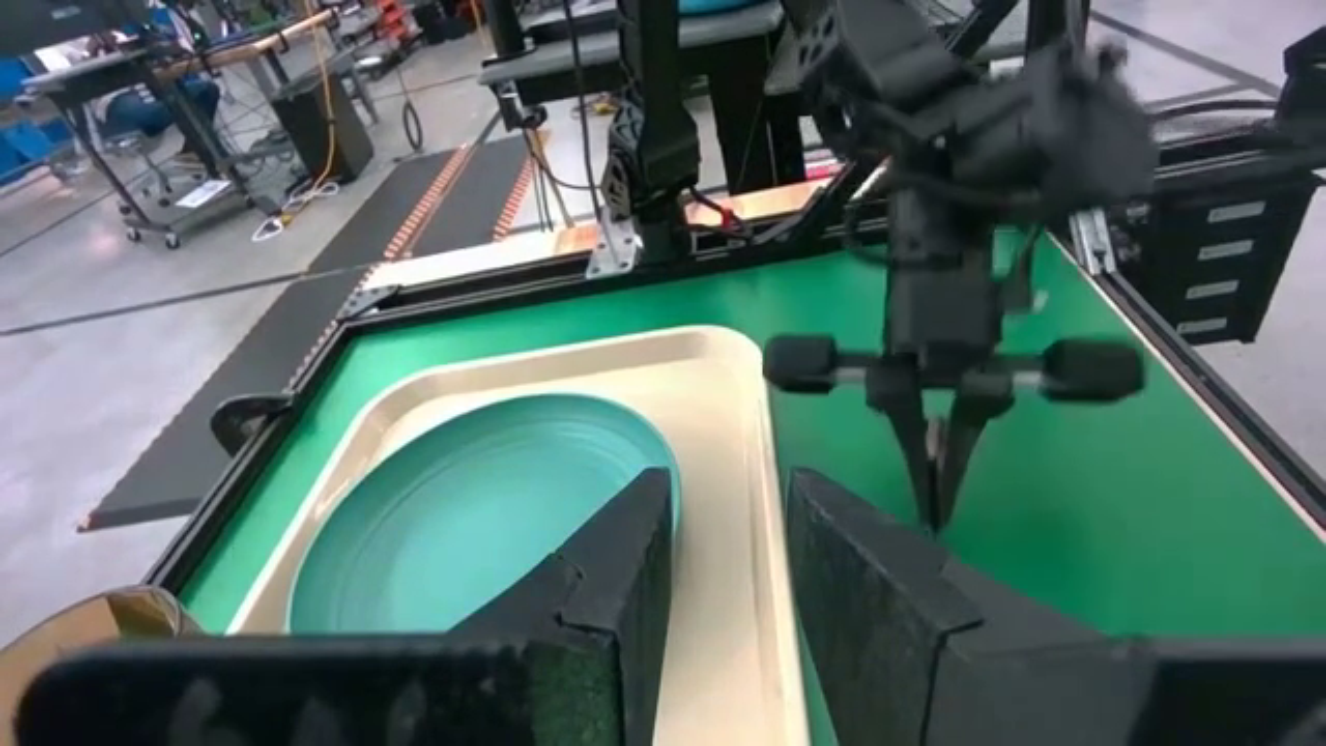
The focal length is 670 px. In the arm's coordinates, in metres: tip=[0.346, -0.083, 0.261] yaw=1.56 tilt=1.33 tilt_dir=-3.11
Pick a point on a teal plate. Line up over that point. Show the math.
Teal plate: at (471, 504)
Going straight down, the gripper lands: below the image
Error right in the image ≈ -0.202 m
Error up in the image ≈ 0.280 m
Image right, in the arm's axes = (cos(yaw), sin(yaw)) = (cos(1.56), sin(1.56)) = (0.011, 1.000)
Image up, in the arm's axes = (-sin(yaw), cos(yaw)) = (-1.000, 0.011)
Move = error right × image right + error up × image up = -0.202 × (0.011, 1.000) + 0.280 × (-1.000, 0.011) = (-0.282, -0.199) m
New position = tip + move = (0.346, -0.083) + (-0.282, -0.199) = (0.064, -0.282) m
Distance to move = √((-0.282)² + (-0.199)²) = 0.345 m
Lined up already (within 0.02 m)? 0.345 ≥ 0.02, so no
